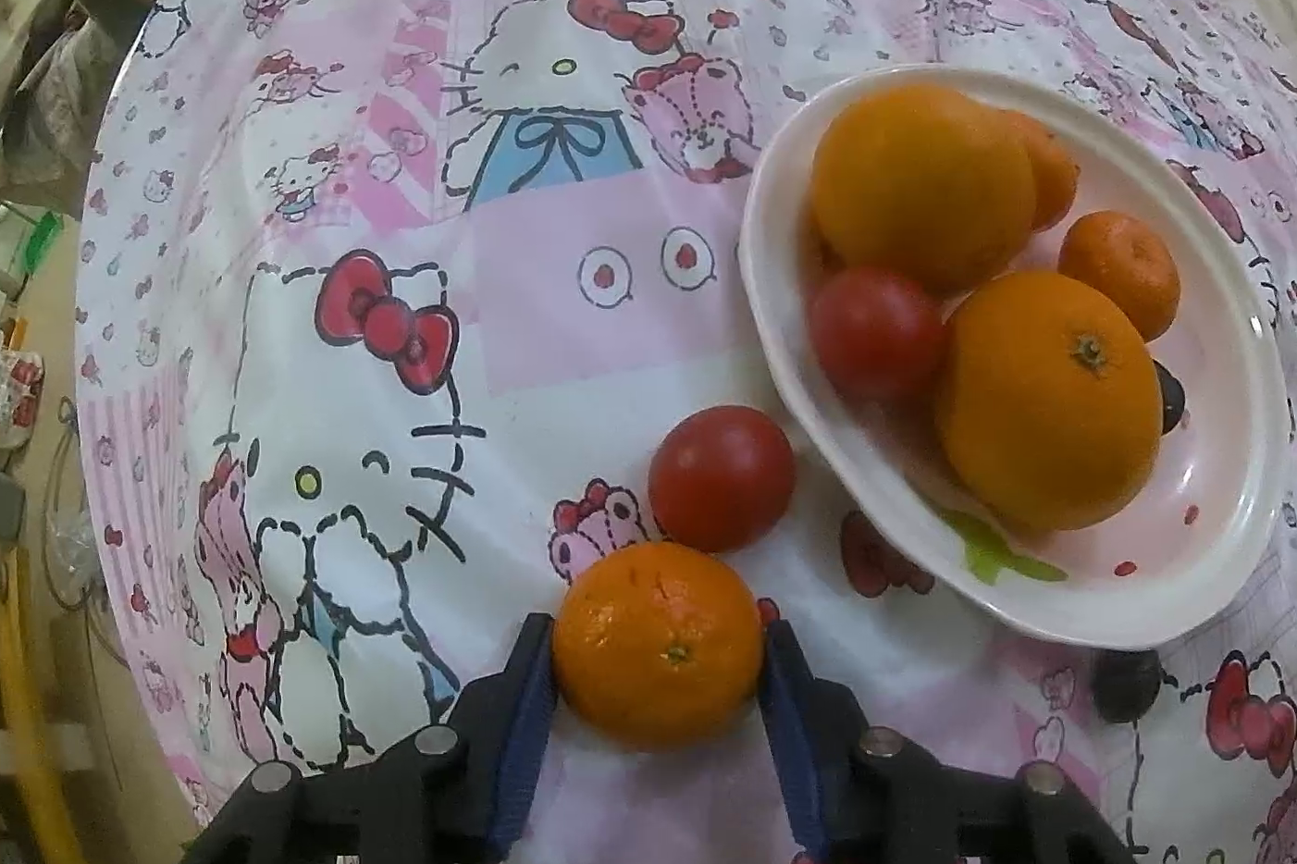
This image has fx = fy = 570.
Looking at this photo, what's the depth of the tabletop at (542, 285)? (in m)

The camera is 0.140 m from the tabletop at (542, 285).

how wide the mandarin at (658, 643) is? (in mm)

40 mm wide.

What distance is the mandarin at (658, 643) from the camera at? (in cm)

9.8 cm from the camera.

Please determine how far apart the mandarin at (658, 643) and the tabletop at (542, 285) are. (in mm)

It comes to 96 mm.

